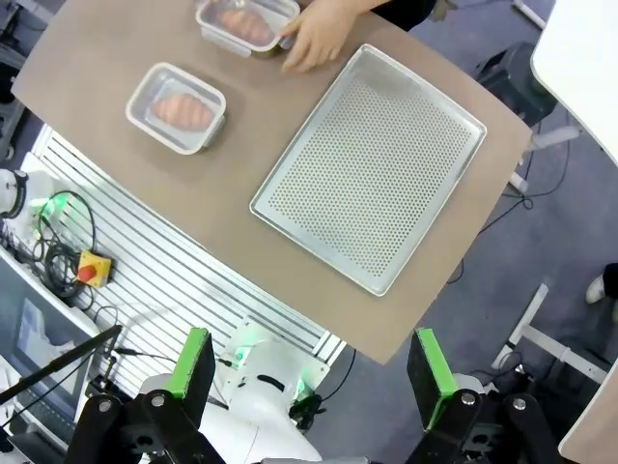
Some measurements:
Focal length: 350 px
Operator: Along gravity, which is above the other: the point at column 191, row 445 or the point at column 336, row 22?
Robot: point at column 191, row 445
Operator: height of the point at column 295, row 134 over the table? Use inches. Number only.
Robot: 0.0
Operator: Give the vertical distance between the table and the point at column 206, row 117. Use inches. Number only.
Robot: 0.8
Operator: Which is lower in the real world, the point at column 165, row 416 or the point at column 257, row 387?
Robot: point at column 257, row 387
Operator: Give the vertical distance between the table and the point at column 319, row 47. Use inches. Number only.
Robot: 3.2
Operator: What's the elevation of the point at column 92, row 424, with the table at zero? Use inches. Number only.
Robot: 23.1
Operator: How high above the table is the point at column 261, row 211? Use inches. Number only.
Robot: 0.0
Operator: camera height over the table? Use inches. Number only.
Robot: 25.9
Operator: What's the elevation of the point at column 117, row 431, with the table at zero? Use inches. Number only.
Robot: 22.9
